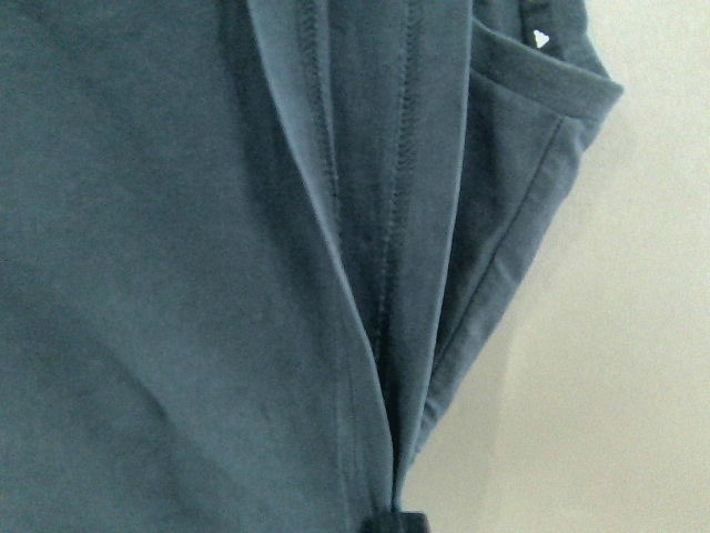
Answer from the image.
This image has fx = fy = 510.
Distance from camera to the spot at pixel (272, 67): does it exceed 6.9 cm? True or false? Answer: true
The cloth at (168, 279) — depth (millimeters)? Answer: 168 mm
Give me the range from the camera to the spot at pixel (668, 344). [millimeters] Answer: 200 mm
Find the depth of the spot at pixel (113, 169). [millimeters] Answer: 169 mm
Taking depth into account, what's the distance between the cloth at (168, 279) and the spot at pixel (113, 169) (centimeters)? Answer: 4.0 cm
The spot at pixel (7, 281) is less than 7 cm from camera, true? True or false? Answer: false
